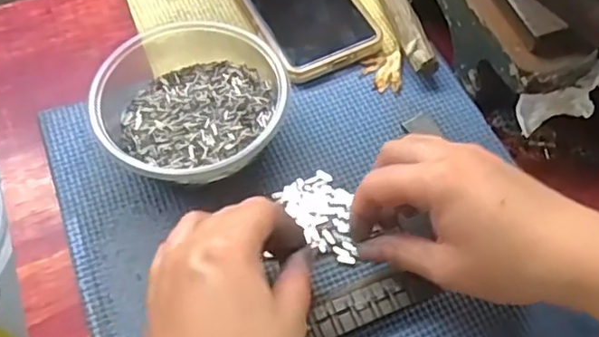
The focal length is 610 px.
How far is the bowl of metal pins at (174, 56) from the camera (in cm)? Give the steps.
Endpoints: (88, 102), (288, 102)
Actual size ≈ 12.5 cm
Size in pixels = 288 − 88 = 200 px
Distance from the camera = focal length × actual size ÷ size in pixels = 610 × 12.5 ÷ 200 = 38.1 cm
